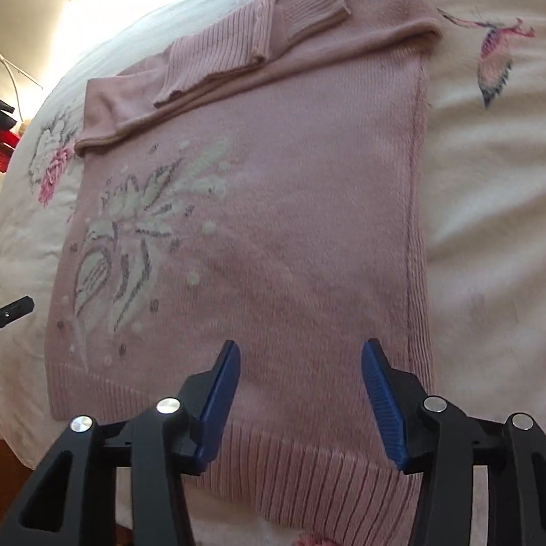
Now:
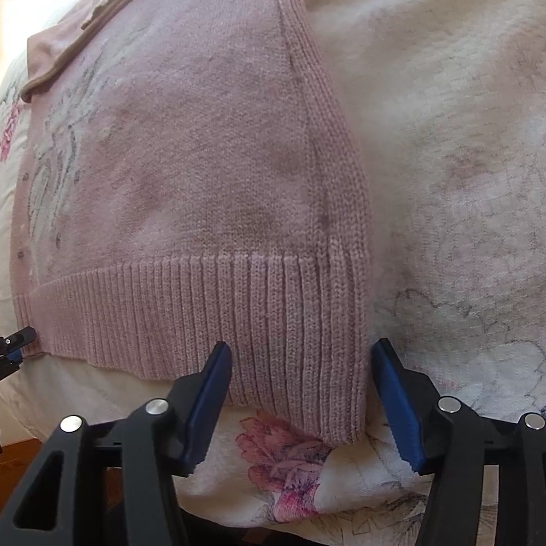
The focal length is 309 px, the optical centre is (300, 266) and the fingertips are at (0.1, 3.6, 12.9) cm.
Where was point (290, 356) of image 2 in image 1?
[356, 514]
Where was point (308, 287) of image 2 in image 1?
[381, 484]
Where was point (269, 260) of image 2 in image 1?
[358, 462]
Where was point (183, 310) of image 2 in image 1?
[278, 472]
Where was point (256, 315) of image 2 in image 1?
[340, 489]
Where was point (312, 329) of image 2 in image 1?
[376, 504]
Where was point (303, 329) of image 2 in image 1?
[370, 503]
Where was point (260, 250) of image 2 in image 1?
[352, 454]
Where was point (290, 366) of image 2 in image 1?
[355, 518]
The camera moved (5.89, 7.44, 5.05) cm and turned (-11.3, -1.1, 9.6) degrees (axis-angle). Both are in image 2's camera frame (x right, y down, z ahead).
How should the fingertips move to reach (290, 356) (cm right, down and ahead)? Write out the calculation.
Same point in image 1: (356, 514)
Lens distortion: too large to triangulate
Depth by eye ≈ 11.3 cm
Right of the camera = (x - centre x) * depth / focal length = (290 - 300) * 11.3 / 309 = -0.4 cm
Down from the camera = (y - centre y) * depth / focal length = (356 - 266) * 11.3 / 309 = 3.3 cm
Offset = (right, down, depth) - fingertips = (-0.4, 3.3, 11.3) - (0.1, 3.6, 12.9) = (-0.5, -0.3, -1.6) cm
Is that point where the fingertips would close? yes
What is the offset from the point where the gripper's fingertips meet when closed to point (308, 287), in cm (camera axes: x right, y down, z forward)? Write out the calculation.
Same point in image 1: (381, 484)
Lens distortion: too large to triangulate
Depth by eye ≈ 11.0 cm
Right of the camera = (x - centre x) * depth / focal length = (308 - 300) * 11.0 / 309 = 0.3 cm
Down from the camera = (y - centre y) * depth / focal length = (287 - 266) * 11.0 / 309 = 0.7 cm
Offset = (right, down, depth) - fingertips = (0.3, 0.7, 11.0) - (0.1, 3.6, 12.9) = (0.2, -2.9, -1.9) cm
Is that point where the fingertips would close? no
